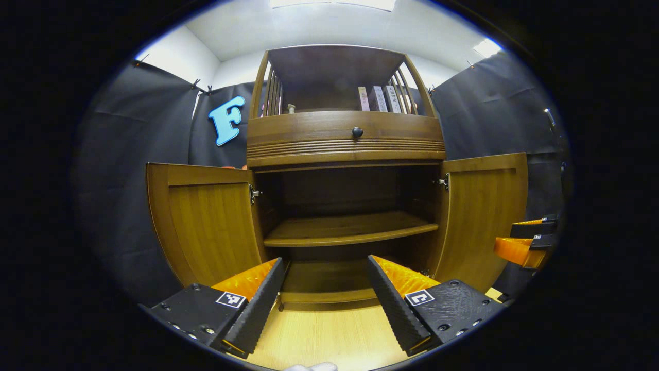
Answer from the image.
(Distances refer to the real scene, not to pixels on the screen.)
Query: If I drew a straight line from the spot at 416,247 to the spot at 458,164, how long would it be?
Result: 400 mm
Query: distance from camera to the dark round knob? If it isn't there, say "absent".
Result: 361 mm
